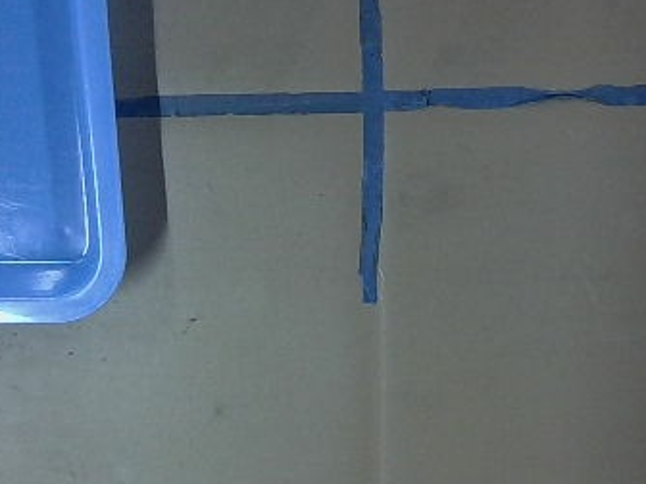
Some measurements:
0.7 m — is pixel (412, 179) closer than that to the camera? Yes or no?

yes

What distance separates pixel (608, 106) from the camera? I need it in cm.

I'd say 42.9 cm.

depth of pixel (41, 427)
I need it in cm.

About 47.7 cm from the camera.

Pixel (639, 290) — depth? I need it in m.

0.449 m.

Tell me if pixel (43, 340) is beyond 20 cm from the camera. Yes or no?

yes

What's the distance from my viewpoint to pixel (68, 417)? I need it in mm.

475 mm or so.

